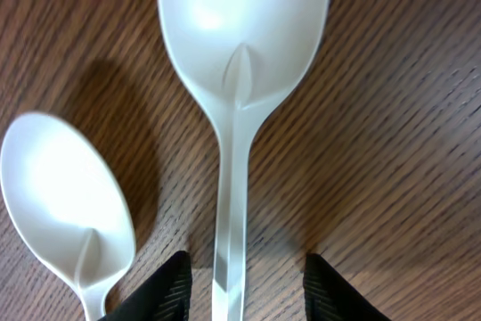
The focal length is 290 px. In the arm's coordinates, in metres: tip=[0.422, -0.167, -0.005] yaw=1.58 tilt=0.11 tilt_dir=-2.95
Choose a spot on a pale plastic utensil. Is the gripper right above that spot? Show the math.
Pale plastic utensil: pixel (64, 199)
Where the gripper would land: (246, 260)
Offset right in the picture ≈ -0.056 m
Offset up in the picture ≈ 0.024 m
Picture right, in the arm's axes = (cos(yaw), sin(yaw)) = (cos(1.58), sin(1.58)) = (-0.009, 1.000)
Picture up, in the arm's axes = (-sin(yaw), cos(yaw)) = (-1.000, -0.009)
Move = offset right × picture right + offset up × picture up = -0.056 × (-0.009, 1.000) + 0.024 × (-1.000, -0.009) = (-0.023, -0.056) m
New position = tip + move = (0.422, -0.167) + (-0.023, -0.056) = (0.399, -0.223) m
Length of the move = √((-0.023)² + (-0.056)²) = 0.061 m
Lined up (within 0.02 m)? 0.061 ≥ 0.02, so no
